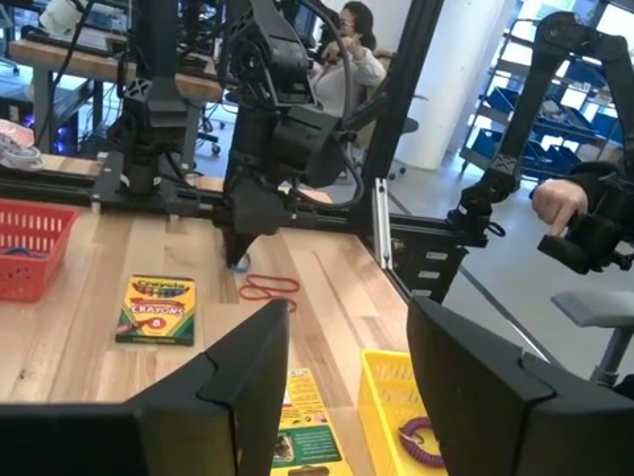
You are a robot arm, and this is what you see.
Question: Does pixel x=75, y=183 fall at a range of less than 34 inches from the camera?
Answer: yes

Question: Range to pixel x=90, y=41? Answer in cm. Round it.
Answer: 179 centimeters

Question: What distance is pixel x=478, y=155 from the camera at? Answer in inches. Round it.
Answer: 183 inches

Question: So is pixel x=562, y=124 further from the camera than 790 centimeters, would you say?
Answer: no

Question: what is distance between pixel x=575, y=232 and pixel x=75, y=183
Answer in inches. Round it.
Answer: 27 inches

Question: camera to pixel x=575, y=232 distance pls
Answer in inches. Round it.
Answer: 21 inches

